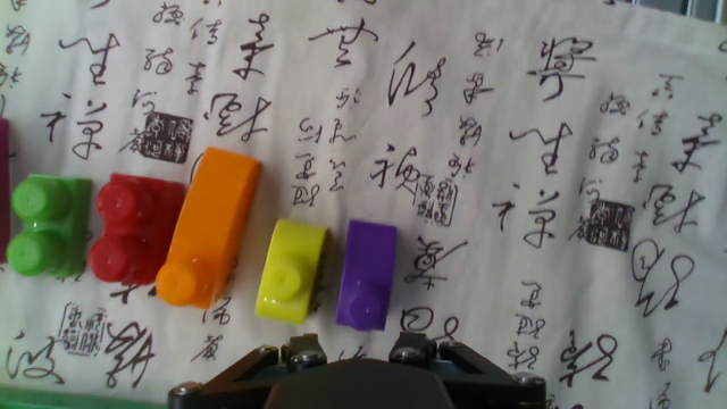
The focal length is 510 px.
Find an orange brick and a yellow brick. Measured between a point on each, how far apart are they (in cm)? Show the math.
Orange brick: at (210, 226), depth ≈ 30.4 cm
Yellow brick: at (291, 270), depth ≈ 28.6 cm
Offset in the image plane ≈ 5.6 cm
Depth offset = 30.4 - 28.6 = 1.8 cm
Distance = √(offset in the image plane² + depth offset²) = √(5.6² + 1.8²) = 5.9 cm
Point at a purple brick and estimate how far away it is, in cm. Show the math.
Pixel: (368, 274)
Opposite edges: (359, 330), (374, 224)
Size in pixels = √((374 - 359)² + (330 - 224)²) = 107 px
Real size ≈ 6.7 cm
Distance = focal length × real size / size in pixels = 510 × 6.7 / 107 = 31.9 cm
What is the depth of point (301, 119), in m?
0.34
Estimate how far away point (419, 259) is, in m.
0.34
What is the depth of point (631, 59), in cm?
34.5
